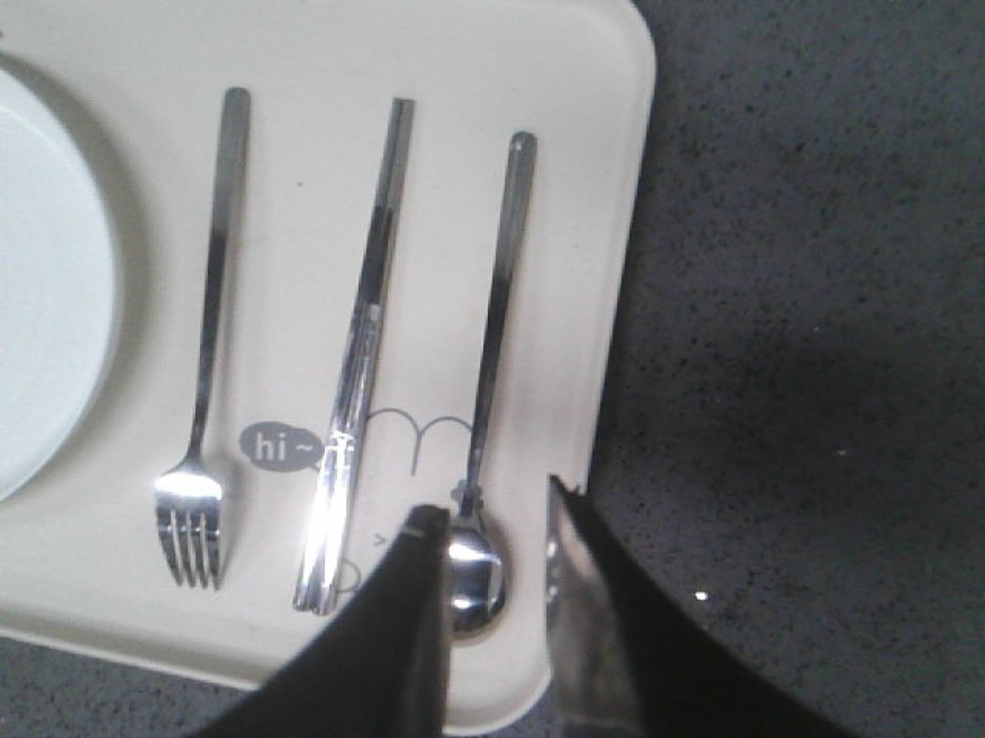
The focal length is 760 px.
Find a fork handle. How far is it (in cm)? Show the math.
Pixel: (234, 126)
Edge pixels: (198, 454), (238, 87)
Size in pixels = √((238 − 198)² + (454 − 87)²) = 369 px
Physical size ≈ 13.7 cm
Distance from the camera = focal length × physical size ÷ size in pixels = 760 × 13.7 ÷ 369 = 28.2 cm
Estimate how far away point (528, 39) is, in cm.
27.6
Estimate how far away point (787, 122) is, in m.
0.27
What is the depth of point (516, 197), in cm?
27.6
